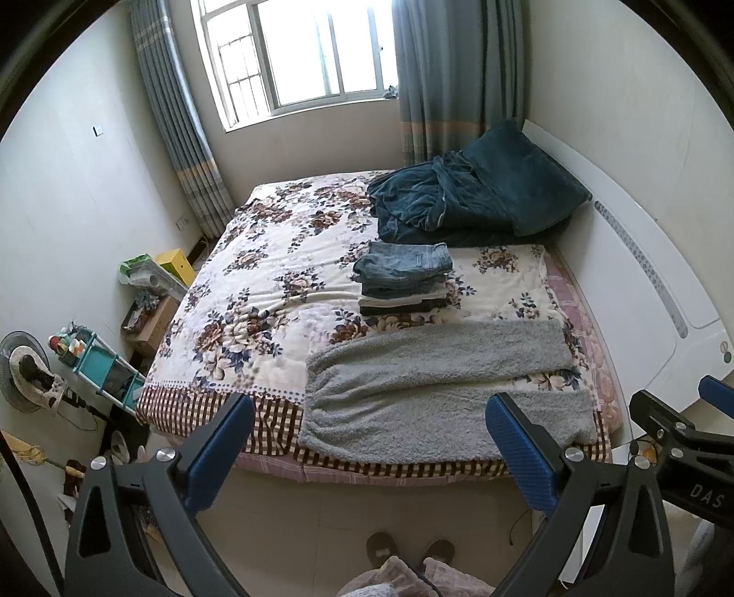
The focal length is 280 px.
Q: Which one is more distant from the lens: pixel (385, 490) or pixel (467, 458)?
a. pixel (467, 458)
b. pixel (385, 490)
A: b.
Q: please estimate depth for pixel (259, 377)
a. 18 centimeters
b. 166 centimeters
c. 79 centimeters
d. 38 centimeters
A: c.
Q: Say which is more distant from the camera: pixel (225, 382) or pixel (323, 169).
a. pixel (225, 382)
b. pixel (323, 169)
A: b.
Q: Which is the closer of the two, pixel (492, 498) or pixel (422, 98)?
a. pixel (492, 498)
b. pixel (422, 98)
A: a.
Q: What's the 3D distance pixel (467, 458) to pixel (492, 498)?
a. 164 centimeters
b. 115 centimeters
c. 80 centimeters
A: c.
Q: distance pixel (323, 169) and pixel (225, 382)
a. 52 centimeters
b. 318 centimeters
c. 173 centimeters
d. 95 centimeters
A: c.
